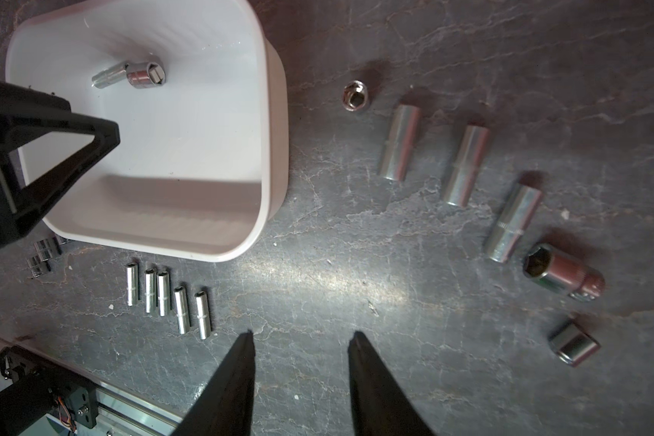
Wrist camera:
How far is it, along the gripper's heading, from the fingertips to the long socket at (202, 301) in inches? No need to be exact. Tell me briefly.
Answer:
Around 5 inches forward.
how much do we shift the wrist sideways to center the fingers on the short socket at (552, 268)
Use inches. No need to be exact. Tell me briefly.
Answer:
Maybe 6 inches right.
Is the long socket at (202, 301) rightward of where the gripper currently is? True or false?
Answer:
false
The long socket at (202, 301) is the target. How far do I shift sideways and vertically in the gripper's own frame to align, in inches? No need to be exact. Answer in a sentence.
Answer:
It's 4 inches left and 5 inches down in the gripper's frame.
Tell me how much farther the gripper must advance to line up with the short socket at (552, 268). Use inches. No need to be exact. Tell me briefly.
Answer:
Around 2 inches forward.
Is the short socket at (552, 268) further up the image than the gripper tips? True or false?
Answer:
True.
